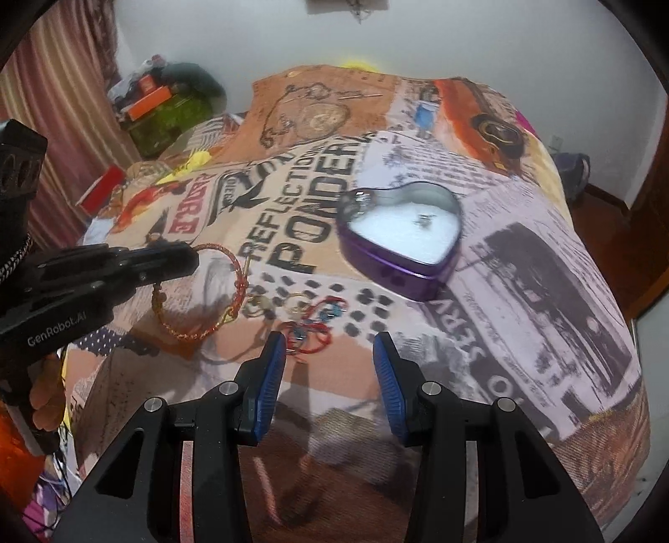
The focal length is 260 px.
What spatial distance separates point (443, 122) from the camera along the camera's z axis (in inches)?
18.15

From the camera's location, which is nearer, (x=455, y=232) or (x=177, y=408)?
(x=177, y=408)

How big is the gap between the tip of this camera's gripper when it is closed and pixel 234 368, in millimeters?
60

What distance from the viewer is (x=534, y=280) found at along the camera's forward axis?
147 millimetres

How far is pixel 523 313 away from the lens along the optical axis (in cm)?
13.4

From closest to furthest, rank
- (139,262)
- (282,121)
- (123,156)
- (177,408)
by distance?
(177,408)
(139,262)
(282,121)
(123,156)

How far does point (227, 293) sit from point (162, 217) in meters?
0.203

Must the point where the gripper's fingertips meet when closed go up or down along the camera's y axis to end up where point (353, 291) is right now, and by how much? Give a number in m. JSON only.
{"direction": "up", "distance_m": 0.026}

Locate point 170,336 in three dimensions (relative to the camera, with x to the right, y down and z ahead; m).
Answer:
(-0.116, 0.045, 0.164)

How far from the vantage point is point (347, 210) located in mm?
193

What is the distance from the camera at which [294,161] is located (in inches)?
11.15

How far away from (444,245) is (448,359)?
2.89 inches

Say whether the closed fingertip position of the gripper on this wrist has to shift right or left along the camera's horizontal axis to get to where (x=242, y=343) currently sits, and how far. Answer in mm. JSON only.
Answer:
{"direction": "left", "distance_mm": 55}

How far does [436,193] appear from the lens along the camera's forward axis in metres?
0.191

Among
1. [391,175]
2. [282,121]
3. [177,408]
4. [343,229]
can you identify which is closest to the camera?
[177,408]

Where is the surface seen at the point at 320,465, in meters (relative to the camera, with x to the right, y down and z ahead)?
(-0.002, 0.082, 0.091)

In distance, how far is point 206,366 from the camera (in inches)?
5.67

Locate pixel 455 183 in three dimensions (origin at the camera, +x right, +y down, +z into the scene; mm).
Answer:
(135, -96, 231)

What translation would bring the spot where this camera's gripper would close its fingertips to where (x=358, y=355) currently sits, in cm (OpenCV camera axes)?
(1.8, 0.9, 1.5)

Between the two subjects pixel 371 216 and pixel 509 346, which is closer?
pixel 509 346

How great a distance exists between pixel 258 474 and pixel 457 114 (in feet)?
2.350

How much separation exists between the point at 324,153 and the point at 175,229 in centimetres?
20.2

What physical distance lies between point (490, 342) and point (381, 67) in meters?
1.422

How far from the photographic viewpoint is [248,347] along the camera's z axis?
0.152 metres

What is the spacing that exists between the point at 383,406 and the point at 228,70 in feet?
5.913

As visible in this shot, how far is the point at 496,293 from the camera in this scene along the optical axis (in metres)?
0.151
